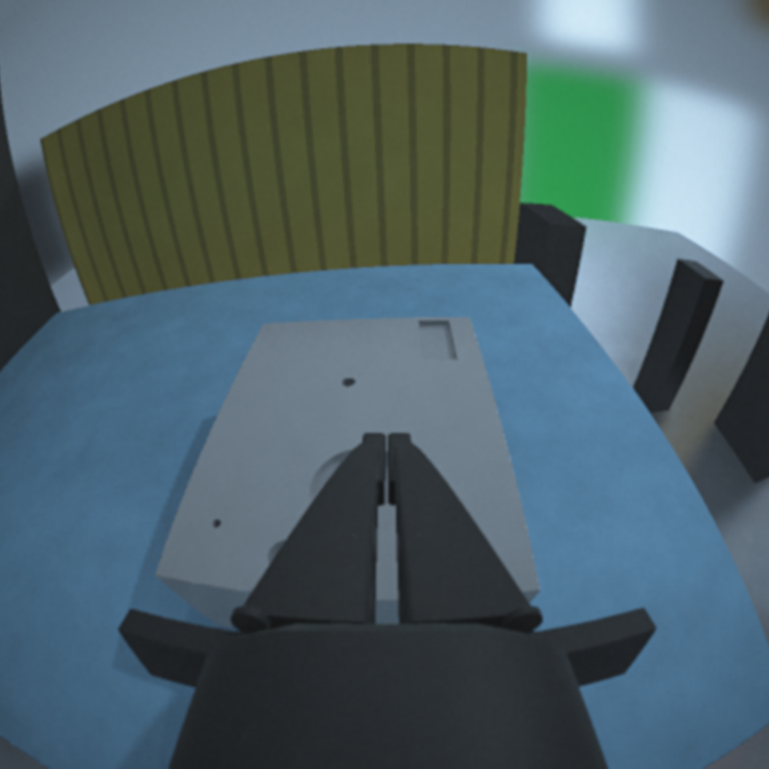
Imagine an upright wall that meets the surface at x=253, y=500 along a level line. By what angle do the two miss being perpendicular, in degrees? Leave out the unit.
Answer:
0
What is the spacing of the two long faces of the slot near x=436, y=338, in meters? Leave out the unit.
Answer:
0.02
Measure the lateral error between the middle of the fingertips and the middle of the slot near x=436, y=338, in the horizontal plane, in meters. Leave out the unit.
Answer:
0.15
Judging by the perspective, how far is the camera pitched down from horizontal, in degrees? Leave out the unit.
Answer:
39
